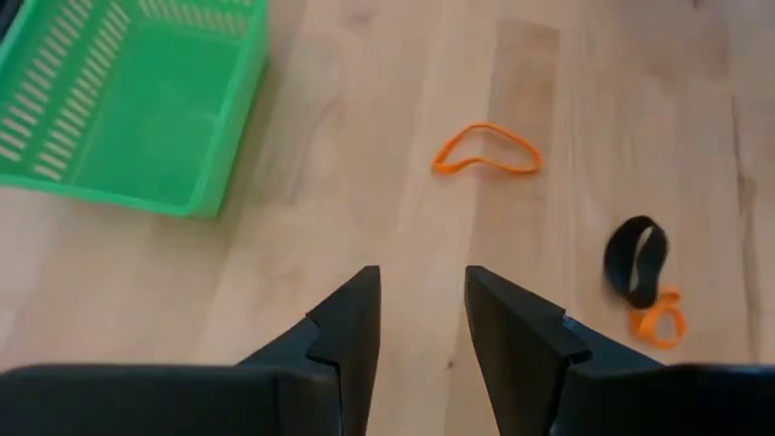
For lining up with the orange strip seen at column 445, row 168, which lateral direction is correct for the gripper? Answer: right
camera frame: the location of the orange strip seen at column 445, row 168 relative to the green basket seen at column 130, row 73, as left/right, up/down, forward/back distances? [centimetres] Answer: 20.2 right, 6.1 down, 0.7 forward
